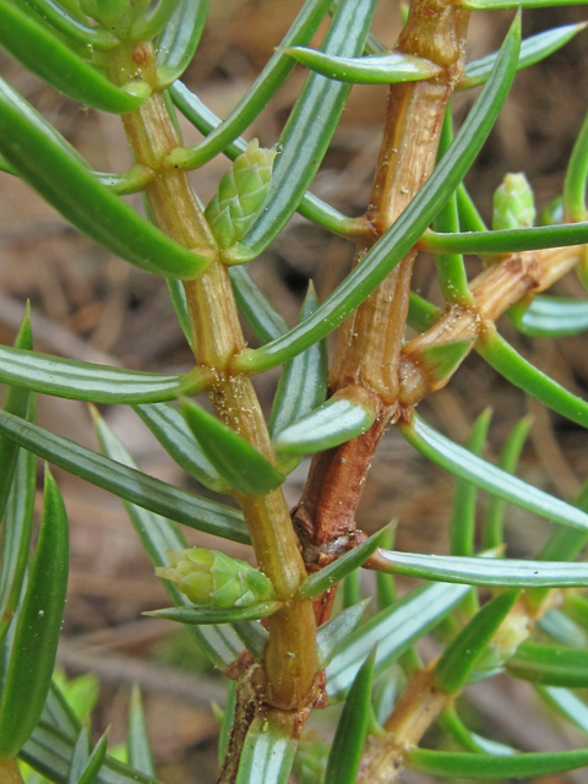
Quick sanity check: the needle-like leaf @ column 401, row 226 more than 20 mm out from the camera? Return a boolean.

True

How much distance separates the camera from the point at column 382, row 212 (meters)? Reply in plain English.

Looking through the camera, the point at column 382, row 212 is about 0.044 m away.

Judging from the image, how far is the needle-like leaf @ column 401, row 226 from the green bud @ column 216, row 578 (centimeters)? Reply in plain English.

Straight-line distance, the needle-like leaf @ column 401, row 226 to the green bud @ column 216, row 578: 1.5 cm.

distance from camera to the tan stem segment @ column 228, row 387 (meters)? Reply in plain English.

In camera coordinates, the tan stem segment @ column 228, row 387 has a depth of 0.038 m.

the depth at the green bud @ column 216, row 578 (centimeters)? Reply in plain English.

The camera sees the green bud @ column 216, row 578 at a depth of 3.7 cm.

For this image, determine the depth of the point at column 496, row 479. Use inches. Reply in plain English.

The depth of the point at column 496, row 479 is 1.9 in.

